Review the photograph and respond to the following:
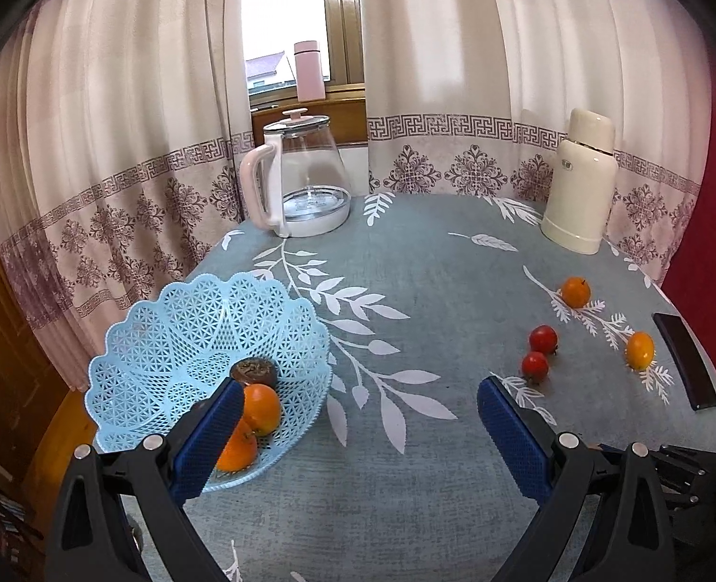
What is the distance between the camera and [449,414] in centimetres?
20.6

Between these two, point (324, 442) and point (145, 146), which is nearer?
point (324, 442)

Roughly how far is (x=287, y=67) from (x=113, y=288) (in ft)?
2.99

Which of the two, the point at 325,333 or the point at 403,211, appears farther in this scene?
the point at 403,211

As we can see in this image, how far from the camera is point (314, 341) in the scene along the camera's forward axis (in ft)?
0.75

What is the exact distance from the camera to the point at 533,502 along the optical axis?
133 millimetres

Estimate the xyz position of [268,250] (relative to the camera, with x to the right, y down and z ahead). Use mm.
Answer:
(-138, -64, 434)

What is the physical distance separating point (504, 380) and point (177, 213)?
81.7 cm

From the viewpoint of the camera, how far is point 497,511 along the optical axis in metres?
0.14

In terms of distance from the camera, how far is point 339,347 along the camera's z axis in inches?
10.74

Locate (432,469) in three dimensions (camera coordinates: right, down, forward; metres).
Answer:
(0.052, 0.124, 0.170)

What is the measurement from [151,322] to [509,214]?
0.59 metres

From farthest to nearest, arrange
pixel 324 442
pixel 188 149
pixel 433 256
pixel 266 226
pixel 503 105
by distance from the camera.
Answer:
1. pixel 188 149
2. pixel 503 105
3. pixel 266 226
4. pixel 433 256
5. pixel 324 442

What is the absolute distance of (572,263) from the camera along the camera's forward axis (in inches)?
14.31

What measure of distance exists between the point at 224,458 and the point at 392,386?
145 mm

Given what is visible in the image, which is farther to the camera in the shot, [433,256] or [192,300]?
[433,256]

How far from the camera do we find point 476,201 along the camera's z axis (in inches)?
21.36

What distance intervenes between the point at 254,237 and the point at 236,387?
0.42m

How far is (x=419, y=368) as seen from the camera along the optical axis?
0.25 metres

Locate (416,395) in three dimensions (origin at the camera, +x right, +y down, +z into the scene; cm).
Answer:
(4.8, 8.5, 22.5)

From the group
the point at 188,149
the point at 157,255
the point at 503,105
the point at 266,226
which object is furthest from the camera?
the point at 157,255

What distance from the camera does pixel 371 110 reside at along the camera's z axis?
1.640 feet

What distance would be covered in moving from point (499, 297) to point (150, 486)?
34.5 cm
